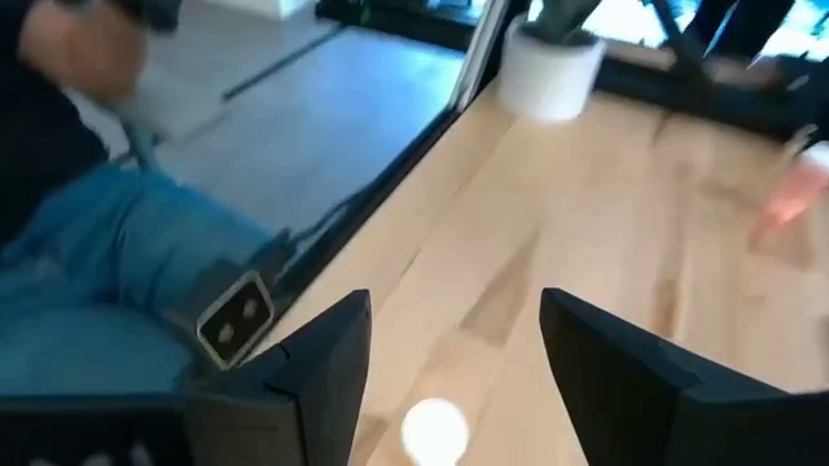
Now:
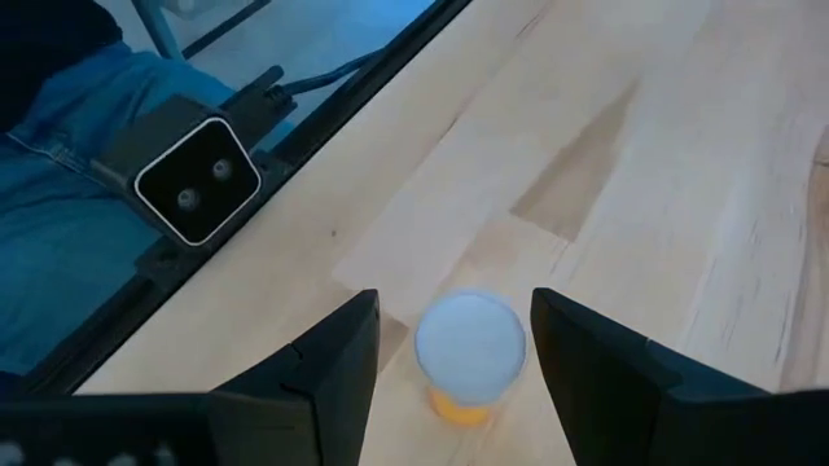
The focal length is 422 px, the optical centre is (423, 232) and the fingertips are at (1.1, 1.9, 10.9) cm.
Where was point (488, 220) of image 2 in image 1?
[441, 337]
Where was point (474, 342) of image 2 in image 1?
[437, 434]
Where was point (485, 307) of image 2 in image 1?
[443, 407]
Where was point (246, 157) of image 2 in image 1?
[266, 300]
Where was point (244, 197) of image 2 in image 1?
[260, 326]
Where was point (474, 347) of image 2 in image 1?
[437, 437]
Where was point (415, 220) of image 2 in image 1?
[388, 339]
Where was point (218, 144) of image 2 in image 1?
[249, 292]
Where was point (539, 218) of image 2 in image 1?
[477, 333]
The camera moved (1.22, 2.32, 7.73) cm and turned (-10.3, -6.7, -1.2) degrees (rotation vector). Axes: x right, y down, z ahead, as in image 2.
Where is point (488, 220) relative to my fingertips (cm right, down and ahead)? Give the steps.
Match in image 1: (441, 337)
Lens distortion: small
Without the rotation = (441, 337) rotated by (10.3, 6.7, 1.2) degrees = (488, 261)
Disparity in y = 261 − 220 = 41 px
Pixels from centre = 261 − 232 = 29 px
Depth = (focal length × move down − pixels from centre × move ahead) / disparity = (422 × 2.32 − 29 × 7.73) / 41 = (979.04 − 224.17) / 41 = 754.87 / 41 = 18.4 cm
Right of the camera = (x − centre x) × depth / focal length = (488 − 423) × 18.4 / 422 = 2.8 cm
Down from the camera = (y − centre y) × depth / focal length = (220 − 232) × 18.4 / 422 = -0.5 cm
From the fingertips = (right, down, depth) − fingertips = (2.8, -0.5, 18.4) − (1.1, 1.9, 10.9) = (1.7, -2.4, 7.5) cm
Between the fingers? no
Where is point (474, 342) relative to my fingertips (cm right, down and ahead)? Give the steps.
Match in image 1: (437, 434)
Lens distortion: small
Without the rotation = (437, 434) rotated by (10.3, 6.7, 1.2) degrees = (481, 349)
Disparity in x = 481 − 474 = 7 px, too small to triangulate
Depth by eye ≈ 10.0 cm
Right of the camera = (x − centre x) × depth / focal length = (474 − 423) × 10.0 / 422 = 1.2 cm
Down from the camera = (y − centre y) × depth / focal length = (342 − 232) × 10.0 / 422 = 2.6 cm
From the fingertips = (right, down, depth) − fingertips = (1.2, 2.6, 10.0) − (1.1, 1.9, 10.9) = (0.1, 0.7, -0.9) cm
Between the fingers? yes
